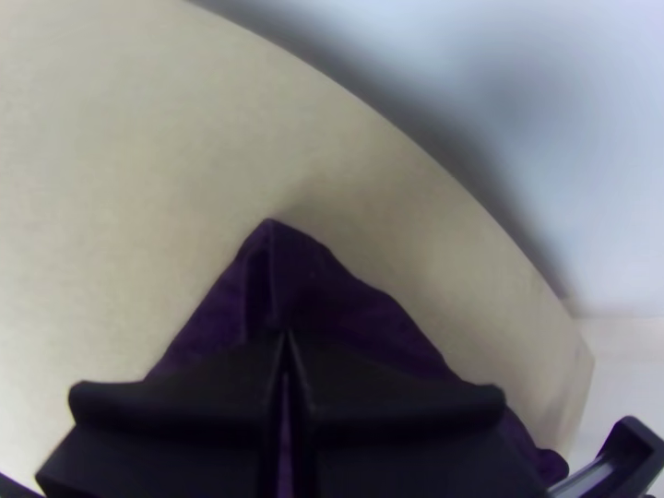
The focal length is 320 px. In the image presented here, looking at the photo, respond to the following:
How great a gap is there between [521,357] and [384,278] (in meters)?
0.22

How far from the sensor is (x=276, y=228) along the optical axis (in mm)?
141

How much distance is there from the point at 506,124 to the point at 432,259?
11.75 inches

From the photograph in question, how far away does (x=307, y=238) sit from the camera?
0.15 metres

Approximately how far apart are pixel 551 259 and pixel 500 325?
1.776 ft

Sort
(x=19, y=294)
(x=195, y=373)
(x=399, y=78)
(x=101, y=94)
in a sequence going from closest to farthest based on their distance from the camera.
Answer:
(x=195, y=373), (x=19, y=294), (x=101, y=94), (x=399, y=78)

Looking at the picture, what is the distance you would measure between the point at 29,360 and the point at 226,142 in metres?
0.13

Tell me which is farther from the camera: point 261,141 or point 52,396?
point 261,141

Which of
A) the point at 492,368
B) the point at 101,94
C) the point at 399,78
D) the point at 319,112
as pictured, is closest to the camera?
the point at 101,94

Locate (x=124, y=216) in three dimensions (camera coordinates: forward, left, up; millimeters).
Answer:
(106, 82, 14)

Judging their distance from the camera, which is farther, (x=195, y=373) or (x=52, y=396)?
(x=52, y=396)

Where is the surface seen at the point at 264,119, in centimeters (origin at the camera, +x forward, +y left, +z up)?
(14.5, 3.2, 6.4)

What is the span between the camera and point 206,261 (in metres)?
0.12

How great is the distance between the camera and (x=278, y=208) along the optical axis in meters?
0.14

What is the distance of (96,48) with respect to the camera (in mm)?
100

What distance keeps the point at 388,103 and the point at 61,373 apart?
45.9 cm

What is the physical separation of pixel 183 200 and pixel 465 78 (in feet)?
1.18

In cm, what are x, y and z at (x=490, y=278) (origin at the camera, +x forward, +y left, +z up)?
(24.0, -13.2, -2.3)

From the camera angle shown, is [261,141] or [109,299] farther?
[261,141]

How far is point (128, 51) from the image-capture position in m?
0.11

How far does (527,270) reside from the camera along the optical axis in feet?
0.96

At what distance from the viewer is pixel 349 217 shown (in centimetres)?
16.5

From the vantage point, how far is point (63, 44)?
0.292 feet
